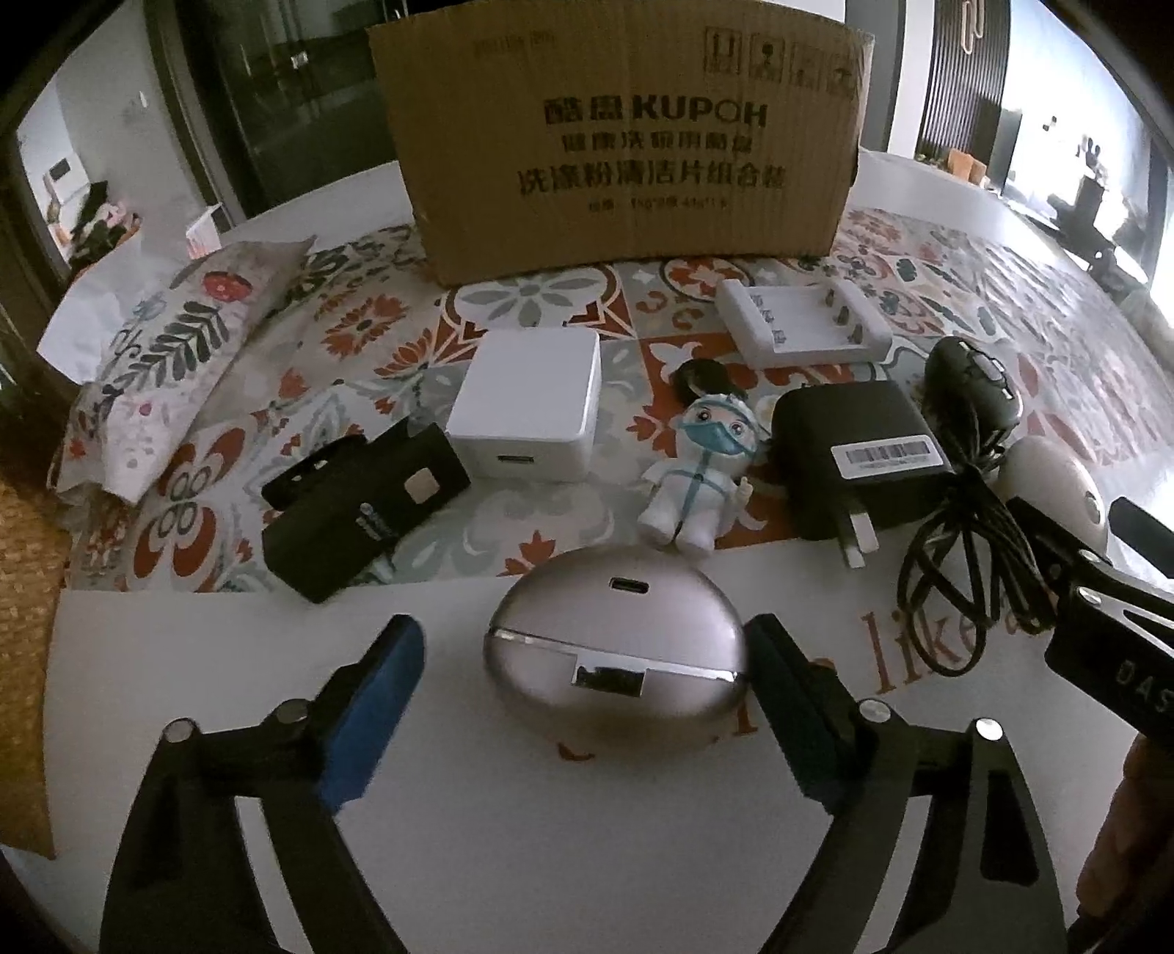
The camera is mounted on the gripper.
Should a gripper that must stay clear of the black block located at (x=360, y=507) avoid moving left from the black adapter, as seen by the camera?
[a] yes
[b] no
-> [a]
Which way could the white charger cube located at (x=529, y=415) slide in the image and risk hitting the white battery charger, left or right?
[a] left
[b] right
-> [b]
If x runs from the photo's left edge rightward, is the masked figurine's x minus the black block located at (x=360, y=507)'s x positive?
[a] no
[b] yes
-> [b]
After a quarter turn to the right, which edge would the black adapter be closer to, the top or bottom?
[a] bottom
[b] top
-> [a]
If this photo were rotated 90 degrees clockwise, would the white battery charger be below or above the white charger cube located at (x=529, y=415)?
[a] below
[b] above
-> [a]
